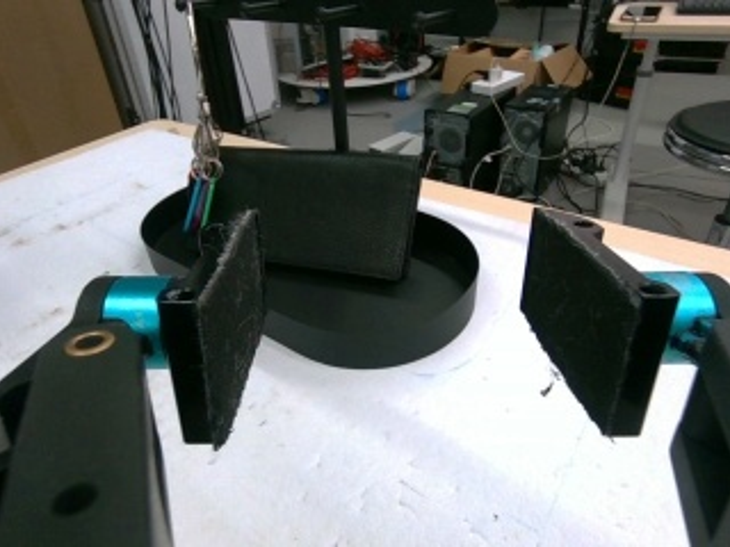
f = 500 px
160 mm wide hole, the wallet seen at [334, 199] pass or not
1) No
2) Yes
2) Yes
